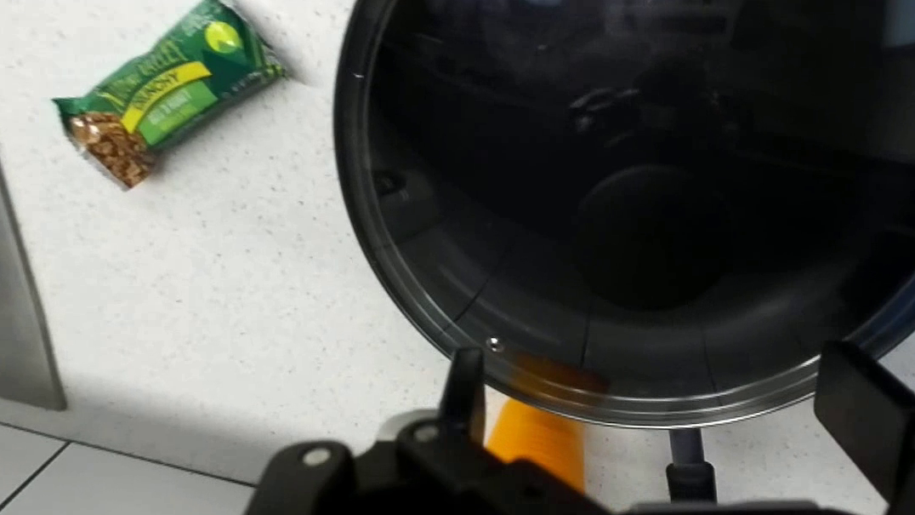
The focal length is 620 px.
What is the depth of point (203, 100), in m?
0.317
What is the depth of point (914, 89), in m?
0.270
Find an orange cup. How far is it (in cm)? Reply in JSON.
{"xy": [537, 438], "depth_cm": 38.0}
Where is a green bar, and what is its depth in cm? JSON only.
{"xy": [167, 89], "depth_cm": 31.4}
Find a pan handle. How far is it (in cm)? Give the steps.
Pixel: (690, 476)
Edges: (667, 466), (712, 466)
Size in pixels = 712 - 667 = 45 px
Actual size ≈ 2.5 cm
Depth = focal length × actual size / size in pixels = 620 × 2.5 / 45 = 34.4 cm
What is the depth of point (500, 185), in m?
0.331
